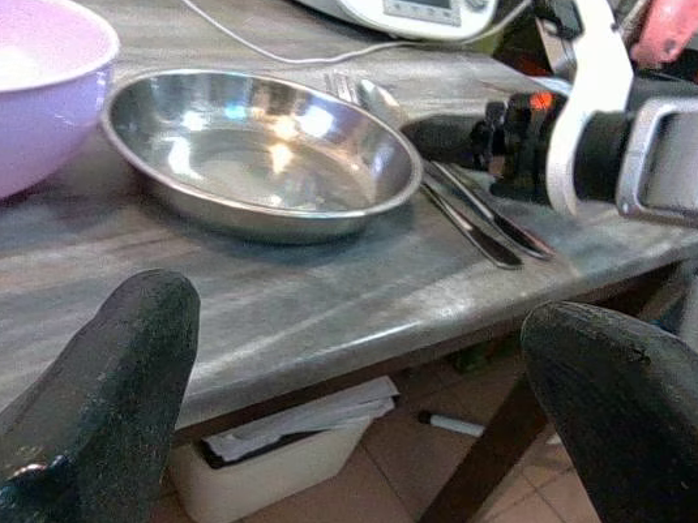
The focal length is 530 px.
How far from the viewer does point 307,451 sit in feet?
2.687

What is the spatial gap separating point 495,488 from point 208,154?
682mm

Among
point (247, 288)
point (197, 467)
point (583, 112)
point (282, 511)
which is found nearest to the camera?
point (247, 288)

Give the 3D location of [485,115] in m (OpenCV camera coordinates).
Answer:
(0.078, -0.083, 0.307)

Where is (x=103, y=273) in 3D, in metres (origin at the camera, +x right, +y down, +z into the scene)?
(-0.090, 0.004, 0.190)

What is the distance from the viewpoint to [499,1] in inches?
27.32

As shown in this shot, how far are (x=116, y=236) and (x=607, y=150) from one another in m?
0.233

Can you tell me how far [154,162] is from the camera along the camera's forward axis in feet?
0.824

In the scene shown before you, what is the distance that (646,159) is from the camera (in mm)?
256

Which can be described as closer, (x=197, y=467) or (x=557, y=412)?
(x=557, y=412)

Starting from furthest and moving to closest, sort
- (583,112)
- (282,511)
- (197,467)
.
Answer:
(282,511), (197,467), (583,112)

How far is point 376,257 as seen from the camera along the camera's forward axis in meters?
0.246

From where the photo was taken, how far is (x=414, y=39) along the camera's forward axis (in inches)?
25.01

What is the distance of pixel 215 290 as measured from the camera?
199mm

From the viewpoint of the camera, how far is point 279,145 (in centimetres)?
29.5

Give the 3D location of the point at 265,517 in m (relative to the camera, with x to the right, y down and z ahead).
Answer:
(-0.140, 0.428, 0.866)

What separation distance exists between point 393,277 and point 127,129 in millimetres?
142

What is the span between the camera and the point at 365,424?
2.826 ft

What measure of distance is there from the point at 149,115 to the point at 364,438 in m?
0.902

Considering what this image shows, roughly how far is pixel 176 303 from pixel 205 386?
0.289 ft

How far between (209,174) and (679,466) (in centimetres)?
23.4

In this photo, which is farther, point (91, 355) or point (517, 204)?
point (517, 204)

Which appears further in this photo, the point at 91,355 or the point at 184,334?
the point at 184,334
